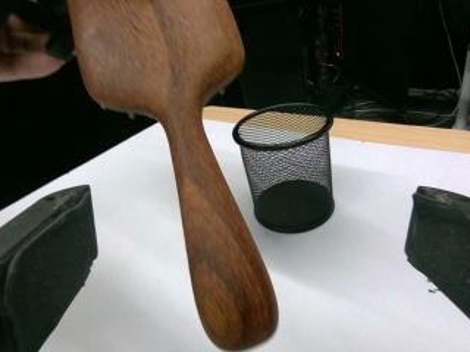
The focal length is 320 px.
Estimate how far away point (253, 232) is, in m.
0.32
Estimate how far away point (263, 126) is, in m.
0.32
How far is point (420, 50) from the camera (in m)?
1.64
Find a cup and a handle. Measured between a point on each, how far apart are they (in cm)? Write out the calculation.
Cup: at (282, 154), depth ≈ 26.0 cm
Handle: at (231, 283), depth ≈ 11.4 cm
Offset across the image ≈ 7.3 cm
Depth offset = 26.0 - 11.4 = 14.6 cm
Straight-line distance = √(offset across the image² + depth offset²) = √(7.3² + 14.6²) = 16.3 cm
